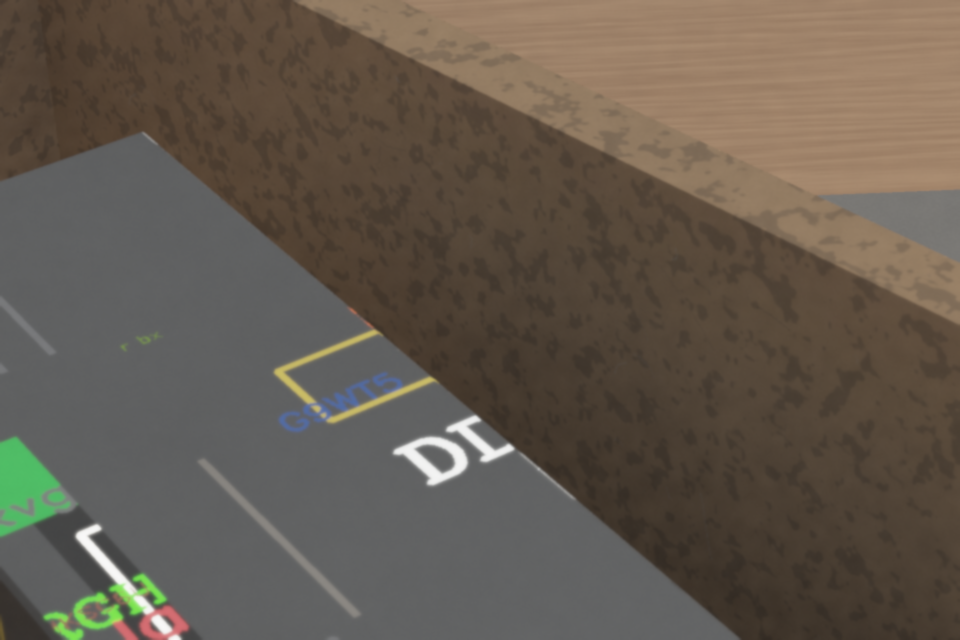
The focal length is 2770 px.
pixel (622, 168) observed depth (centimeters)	40.9
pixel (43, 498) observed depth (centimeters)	35.1
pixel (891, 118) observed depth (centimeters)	259.4
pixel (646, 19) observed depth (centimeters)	277.3
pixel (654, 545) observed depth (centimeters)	44.3
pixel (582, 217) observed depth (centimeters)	42.1
